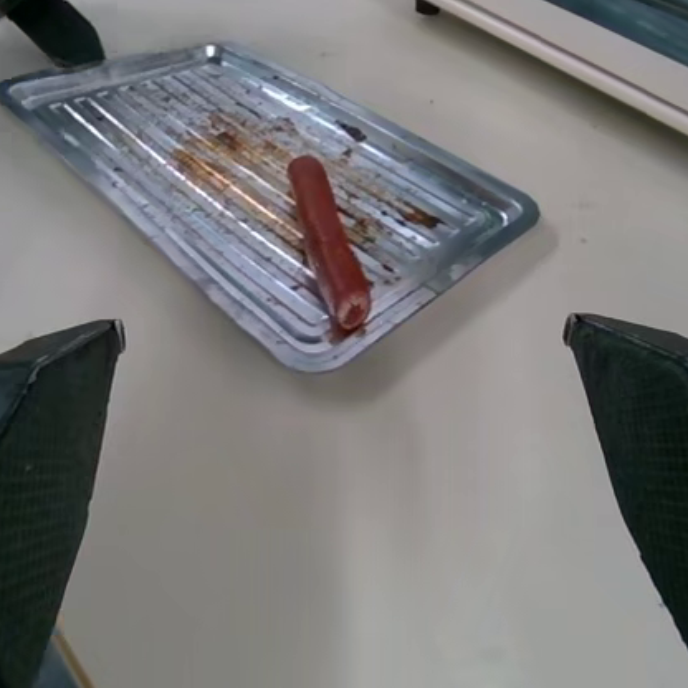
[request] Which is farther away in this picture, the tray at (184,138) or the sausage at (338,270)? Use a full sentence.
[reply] Of the tray at (184,138) and the sausage at (338,270), the one with the larger depth is the tray.
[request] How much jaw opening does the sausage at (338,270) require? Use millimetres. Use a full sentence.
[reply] From the image, the width of the sausage at (338,270) is estimated at 16 millimetres.
